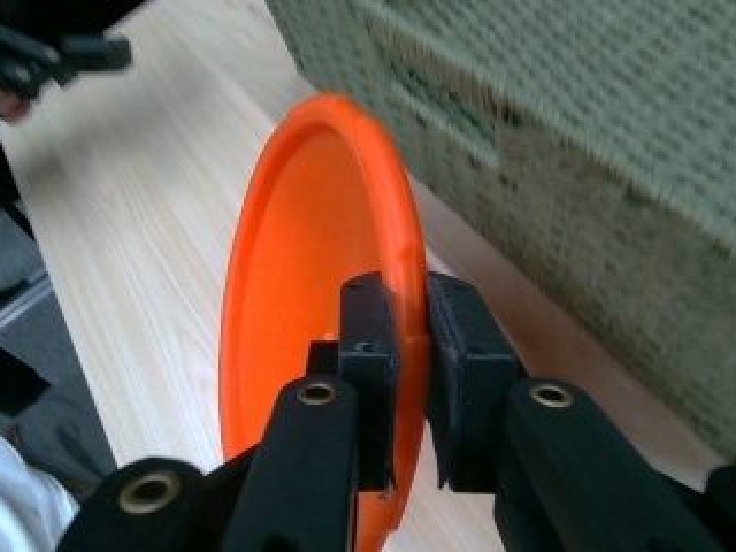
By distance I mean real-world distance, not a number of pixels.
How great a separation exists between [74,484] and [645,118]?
0.47m

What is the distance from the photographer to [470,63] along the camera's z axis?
0.609 feet

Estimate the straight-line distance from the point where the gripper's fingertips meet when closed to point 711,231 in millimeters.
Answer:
91

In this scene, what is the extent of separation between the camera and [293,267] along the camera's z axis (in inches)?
8.44

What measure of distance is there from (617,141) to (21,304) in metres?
1.49

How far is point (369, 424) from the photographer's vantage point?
76mm

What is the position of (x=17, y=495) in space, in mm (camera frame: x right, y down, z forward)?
(-255, 159, 352)

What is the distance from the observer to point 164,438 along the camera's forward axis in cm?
28.8

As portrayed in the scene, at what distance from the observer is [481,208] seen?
258 mm

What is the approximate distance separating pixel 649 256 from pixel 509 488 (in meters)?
0.12

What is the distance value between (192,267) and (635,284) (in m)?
0.27

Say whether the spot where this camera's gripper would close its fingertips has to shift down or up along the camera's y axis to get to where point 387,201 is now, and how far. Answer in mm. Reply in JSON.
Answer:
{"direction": "up", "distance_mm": 23}

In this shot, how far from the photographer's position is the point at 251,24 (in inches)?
17.34

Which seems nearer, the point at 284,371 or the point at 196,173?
the point at 284,371

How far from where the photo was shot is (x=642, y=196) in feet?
0.49

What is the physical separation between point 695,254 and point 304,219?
0.14 m

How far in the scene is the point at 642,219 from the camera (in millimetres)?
155

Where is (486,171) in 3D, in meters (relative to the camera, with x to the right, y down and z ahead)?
(0.053, -0.047, 0.225)

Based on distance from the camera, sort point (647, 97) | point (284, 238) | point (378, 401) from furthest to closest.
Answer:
1. point (647, 97)
2. point (284, 238)
3. point (378, 401)

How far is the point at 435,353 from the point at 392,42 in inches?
7.04

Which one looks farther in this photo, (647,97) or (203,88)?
(203,88)

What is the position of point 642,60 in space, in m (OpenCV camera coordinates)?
(0.166, -0.131, 0.306)

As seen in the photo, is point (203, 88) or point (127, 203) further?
point (203, 88)

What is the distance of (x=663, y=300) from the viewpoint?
0.568ft

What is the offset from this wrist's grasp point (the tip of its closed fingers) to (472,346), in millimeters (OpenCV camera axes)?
(10, 4, -37)

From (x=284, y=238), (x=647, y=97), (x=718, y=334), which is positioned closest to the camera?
(x=718, y=334)

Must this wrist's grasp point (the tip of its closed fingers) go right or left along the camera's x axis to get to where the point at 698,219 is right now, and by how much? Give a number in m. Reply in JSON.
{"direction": "right", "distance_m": 0.084}
